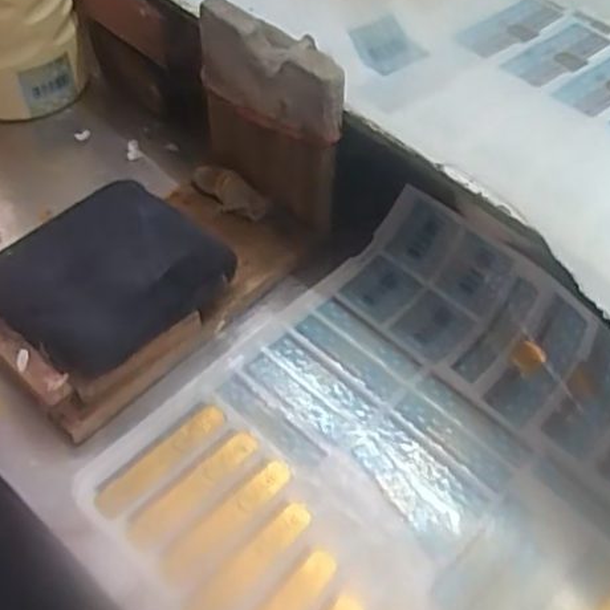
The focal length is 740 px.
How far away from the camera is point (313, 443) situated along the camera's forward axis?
472mm

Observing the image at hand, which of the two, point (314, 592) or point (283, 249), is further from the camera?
point (283, 249)

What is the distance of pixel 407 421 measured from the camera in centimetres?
48.6

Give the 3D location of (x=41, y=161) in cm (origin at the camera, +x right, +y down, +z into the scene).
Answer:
(-21.7, -11.9, 62.3)

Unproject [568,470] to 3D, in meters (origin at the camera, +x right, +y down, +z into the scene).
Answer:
(0.169, 0.106, 0.471)

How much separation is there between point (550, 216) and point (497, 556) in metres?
0.200

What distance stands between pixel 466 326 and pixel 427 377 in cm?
5.2

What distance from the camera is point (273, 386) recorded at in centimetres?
49.8

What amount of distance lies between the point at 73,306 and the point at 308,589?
0.726 feet

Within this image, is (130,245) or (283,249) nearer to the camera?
(130,245)

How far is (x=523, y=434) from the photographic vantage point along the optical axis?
48.6cm

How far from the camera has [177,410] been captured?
48.3 centimetres

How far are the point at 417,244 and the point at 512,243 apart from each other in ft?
0.238

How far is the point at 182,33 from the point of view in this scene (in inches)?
22.48

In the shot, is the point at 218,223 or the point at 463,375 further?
the point at 218,223

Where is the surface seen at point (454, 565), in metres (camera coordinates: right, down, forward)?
(0.086, 0.151, 0.425)

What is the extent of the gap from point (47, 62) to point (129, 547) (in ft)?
1.315

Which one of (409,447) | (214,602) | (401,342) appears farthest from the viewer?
(401,342)

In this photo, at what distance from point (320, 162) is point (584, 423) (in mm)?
250

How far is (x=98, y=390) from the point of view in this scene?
458mm

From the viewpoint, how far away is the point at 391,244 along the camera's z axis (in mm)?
566

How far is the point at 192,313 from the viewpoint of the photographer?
1.598 ft

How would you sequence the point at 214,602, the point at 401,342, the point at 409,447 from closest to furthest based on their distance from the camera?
1. the point at 214,602
2. the point at 409,447
3. the point at 401,342
